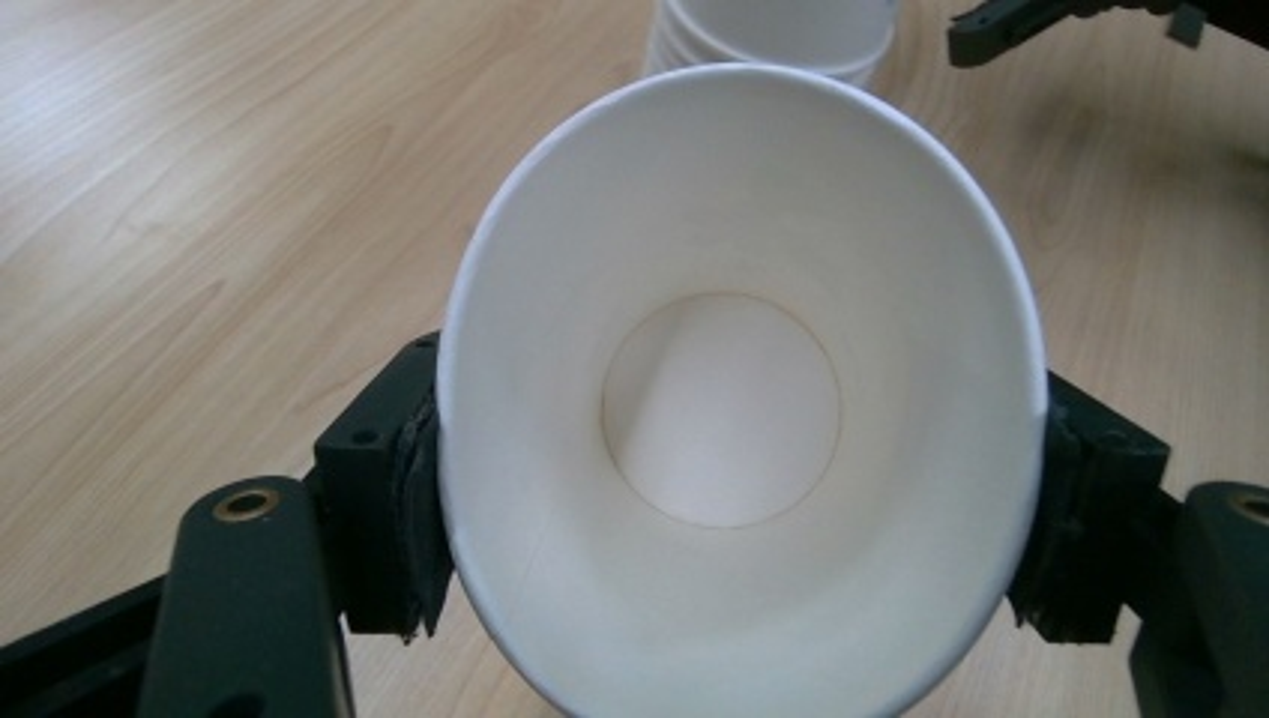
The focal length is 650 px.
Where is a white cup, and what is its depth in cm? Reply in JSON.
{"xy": [821, 37], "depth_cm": 17.7}
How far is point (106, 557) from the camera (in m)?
0.192
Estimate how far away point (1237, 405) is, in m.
0.284
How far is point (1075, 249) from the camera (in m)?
0.315
